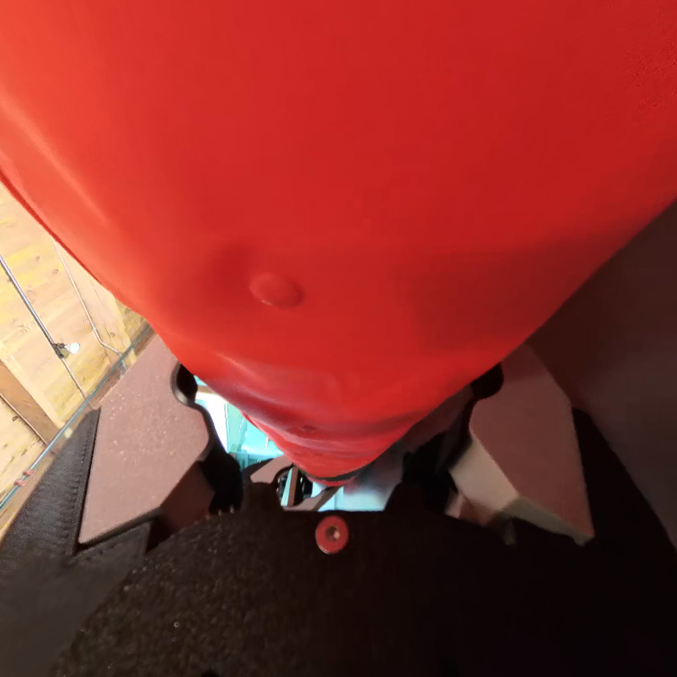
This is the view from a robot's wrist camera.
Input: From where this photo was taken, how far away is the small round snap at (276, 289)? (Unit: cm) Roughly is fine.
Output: 5 cm or so.
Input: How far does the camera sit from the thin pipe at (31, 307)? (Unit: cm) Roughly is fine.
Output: 276 cm, roughly.
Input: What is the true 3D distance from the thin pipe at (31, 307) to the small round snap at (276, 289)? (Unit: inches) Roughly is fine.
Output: That's roughly 159 in.
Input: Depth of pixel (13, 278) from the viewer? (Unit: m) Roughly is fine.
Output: The depth is 2.53 m.
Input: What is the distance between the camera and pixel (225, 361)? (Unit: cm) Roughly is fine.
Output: Depth: 7 cm.
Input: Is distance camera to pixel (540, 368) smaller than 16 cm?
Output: yes
